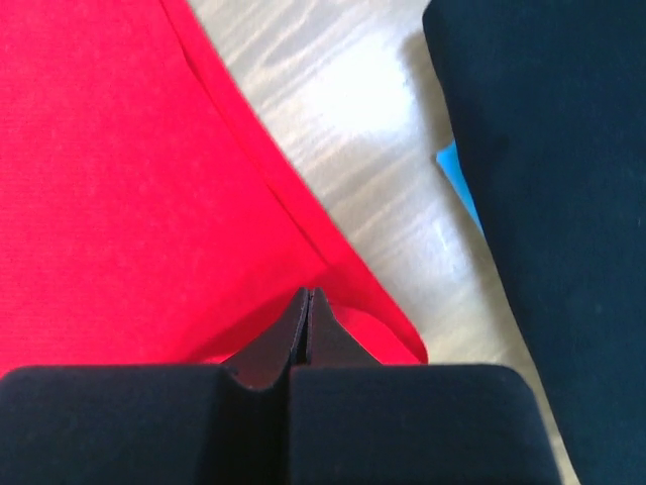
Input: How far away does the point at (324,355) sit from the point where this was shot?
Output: 86 millimeters
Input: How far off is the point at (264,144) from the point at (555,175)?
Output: 135 millimeters
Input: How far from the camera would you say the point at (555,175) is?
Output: 156 millimeters
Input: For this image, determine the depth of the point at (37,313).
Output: 236 millimeters
